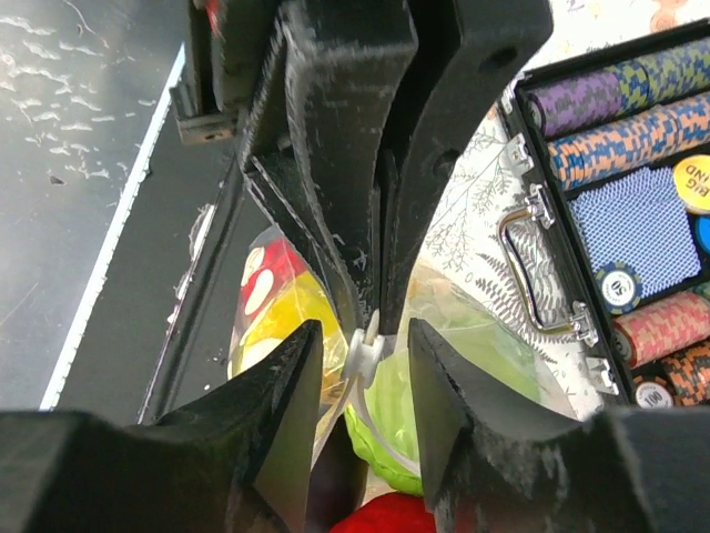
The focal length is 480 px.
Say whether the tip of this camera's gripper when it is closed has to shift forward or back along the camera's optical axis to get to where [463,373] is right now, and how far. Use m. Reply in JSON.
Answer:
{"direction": "back", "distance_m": 0.053}

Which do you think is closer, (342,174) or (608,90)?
(342,174)

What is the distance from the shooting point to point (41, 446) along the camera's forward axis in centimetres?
3.3

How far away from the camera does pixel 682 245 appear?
0.37 metres

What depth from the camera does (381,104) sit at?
0.09m

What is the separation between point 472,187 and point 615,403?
20.1cm

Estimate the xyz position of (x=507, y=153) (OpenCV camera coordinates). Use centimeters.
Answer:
(12.2, -9.0, 38.0)

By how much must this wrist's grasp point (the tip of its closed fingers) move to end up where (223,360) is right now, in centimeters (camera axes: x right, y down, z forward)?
(-10.2, 5.0, 21.3)

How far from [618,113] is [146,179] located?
1.207 ft

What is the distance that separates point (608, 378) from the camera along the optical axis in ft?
1.14

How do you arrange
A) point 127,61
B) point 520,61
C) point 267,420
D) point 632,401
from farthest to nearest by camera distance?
point 127,61
point 632,401
point 520,61
point 267,420

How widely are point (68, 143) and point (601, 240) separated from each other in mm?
415

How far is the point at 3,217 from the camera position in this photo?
1.171ft

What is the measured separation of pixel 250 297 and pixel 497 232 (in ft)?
0.68

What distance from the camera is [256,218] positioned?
0.37 meters

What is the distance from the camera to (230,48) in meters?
0.09

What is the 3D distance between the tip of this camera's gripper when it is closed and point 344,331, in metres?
0.02

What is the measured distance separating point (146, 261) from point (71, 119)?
0.404 feet

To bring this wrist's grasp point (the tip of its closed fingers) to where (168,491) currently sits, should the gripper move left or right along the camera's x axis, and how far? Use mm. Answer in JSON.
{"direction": "left", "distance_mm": 19}

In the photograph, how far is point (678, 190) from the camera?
1.259 feet

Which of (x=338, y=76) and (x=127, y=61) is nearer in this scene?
(x=338, y=76)

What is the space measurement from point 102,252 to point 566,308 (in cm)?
36.4

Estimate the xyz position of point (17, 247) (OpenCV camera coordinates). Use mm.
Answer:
(-248, -14, 355)

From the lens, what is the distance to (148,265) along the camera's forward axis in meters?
0.36

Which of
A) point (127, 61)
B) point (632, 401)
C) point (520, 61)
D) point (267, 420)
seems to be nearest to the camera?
point (267, 420)

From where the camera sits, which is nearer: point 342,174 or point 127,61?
point 342,174

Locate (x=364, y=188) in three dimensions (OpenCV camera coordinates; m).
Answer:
(0.002, -0.019, 0.117)
